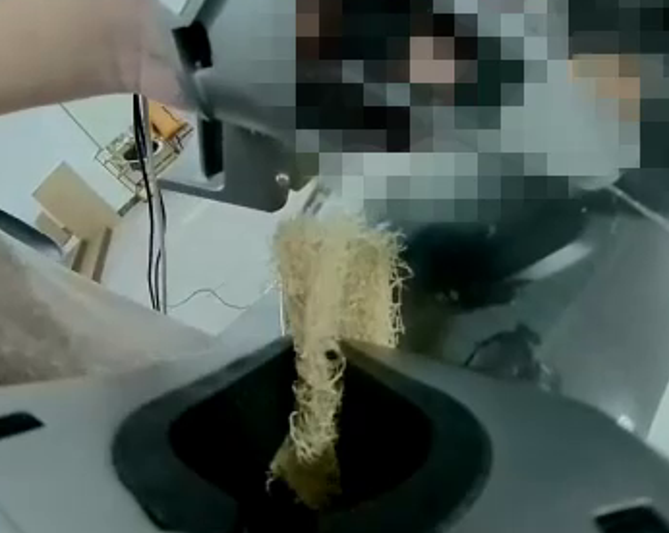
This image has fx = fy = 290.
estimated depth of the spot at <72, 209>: 2679 mm
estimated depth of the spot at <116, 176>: 2715 mm
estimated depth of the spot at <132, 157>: 2591 mm
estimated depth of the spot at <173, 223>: 2262 mm
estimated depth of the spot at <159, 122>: 2551 mm
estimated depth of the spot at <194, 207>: 2210 mm
